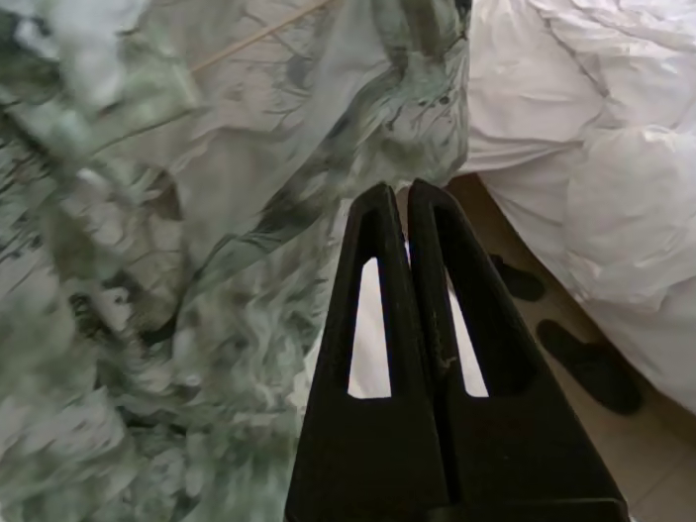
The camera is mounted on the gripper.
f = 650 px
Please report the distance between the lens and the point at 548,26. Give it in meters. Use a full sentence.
As far as I can tell, the point at 548,26 is 1.20 m from the camera.
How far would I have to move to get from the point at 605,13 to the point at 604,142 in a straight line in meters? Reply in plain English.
Straight-line distance, the point at 605,13 to the point at 604,142: 0.31 m.
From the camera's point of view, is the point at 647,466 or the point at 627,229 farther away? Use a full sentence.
Between the point at 627,229 and the point at 647,466, the greater distance from the camera belongs to the point at 647,466.
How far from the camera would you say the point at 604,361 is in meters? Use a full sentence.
In camera coordinates, the point at 604,361 has a depth of 1.53 m.
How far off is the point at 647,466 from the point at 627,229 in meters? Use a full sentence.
The straight-line distance between the point at 627,229 and the point at 647,466 is 0.65 m.
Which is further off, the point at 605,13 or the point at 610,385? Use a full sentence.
Seen from the camera, of the point at 605,13 and the point at 610,385 the further one is the point at 610,385.
